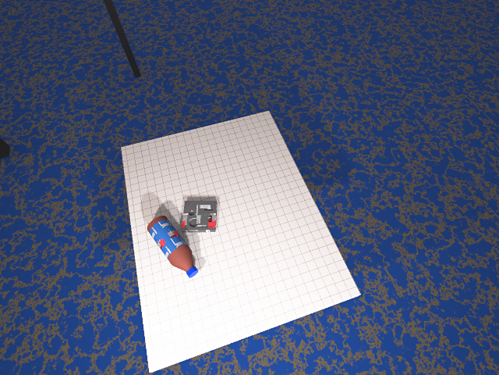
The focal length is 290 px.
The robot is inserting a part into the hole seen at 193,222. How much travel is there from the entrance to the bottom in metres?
0.006
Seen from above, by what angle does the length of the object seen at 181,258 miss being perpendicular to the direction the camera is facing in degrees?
50
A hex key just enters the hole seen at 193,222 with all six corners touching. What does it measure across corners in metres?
0.030
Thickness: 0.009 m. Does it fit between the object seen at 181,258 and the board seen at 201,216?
Yep.
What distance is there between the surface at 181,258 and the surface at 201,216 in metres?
0.153
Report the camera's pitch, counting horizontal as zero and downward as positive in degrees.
59
